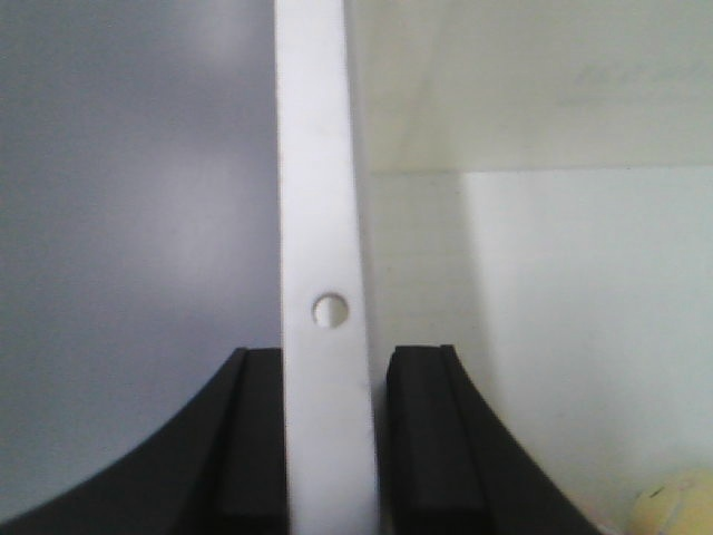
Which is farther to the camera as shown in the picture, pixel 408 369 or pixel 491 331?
pixel 491 331

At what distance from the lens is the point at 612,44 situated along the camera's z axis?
8.97 inches

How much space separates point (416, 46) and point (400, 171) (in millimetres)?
237

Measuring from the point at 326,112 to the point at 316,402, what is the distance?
0.174 feet

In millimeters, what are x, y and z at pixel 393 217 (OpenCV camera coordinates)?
(39, -21, 433)

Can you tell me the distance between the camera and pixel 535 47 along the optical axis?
227 millimetres

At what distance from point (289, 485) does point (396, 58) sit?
186mm

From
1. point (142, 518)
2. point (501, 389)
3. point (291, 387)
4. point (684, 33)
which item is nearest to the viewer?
point (142, 518)

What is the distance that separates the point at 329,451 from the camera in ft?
0.28

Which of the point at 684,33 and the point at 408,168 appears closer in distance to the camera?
the point at 684,33

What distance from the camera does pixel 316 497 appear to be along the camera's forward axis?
0.268 ft

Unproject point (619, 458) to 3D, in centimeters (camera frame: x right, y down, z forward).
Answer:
(15.4, 12.0, 31.2)

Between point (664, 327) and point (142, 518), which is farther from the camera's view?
point (664, 327)

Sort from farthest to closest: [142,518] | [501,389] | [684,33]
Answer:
1. [501,389]
2. [684,33]
3. [142,518]

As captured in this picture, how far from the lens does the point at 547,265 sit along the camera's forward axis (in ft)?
1.33

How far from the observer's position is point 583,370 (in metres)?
0.35

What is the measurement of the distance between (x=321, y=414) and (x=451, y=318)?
0.29 m

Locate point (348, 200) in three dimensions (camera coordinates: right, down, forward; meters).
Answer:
(0.001, -0.008, 0.099)

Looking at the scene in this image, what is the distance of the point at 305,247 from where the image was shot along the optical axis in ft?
0.32

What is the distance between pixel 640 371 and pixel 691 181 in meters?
0.20

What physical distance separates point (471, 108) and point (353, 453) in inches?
8.94

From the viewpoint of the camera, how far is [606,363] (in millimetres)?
354

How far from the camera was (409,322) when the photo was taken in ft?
1.21
